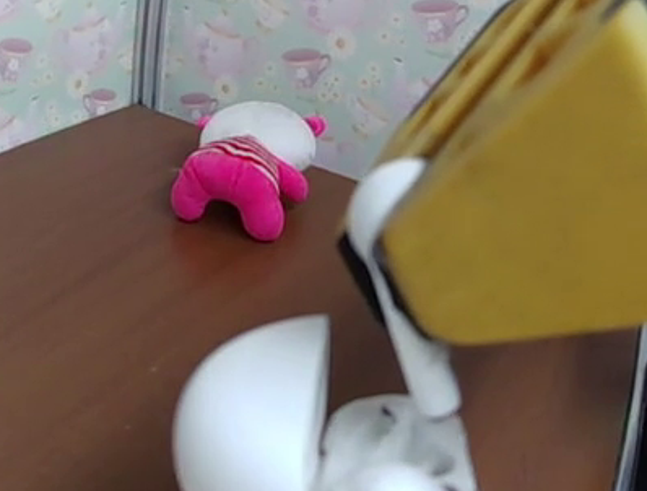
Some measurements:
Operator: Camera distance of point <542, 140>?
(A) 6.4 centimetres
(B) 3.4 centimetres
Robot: A
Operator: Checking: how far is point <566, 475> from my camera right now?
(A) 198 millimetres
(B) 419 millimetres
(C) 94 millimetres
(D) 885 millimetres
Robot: B
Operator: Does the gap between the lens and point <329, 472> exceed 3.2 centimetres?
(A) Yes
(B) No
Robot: A
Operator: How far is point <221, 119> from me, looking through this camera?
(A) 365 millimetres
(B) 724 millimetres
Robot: B
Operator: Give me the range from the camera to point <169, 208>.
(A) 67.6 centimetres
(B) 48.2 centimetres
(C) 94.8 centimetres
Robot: A
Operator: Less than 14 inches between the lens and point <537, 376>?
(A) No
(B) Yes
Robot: A
